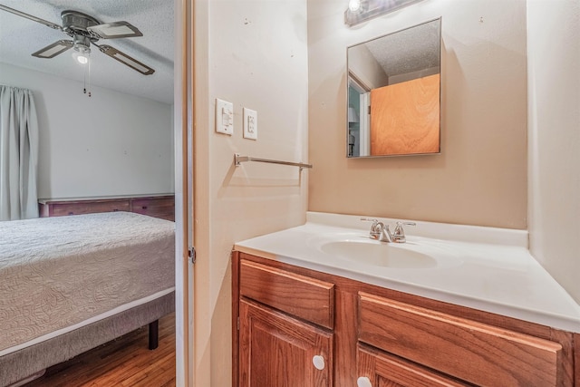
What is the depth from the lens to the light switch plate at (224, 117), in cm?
87.3
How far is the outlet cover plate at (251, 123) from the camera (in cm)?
97.7
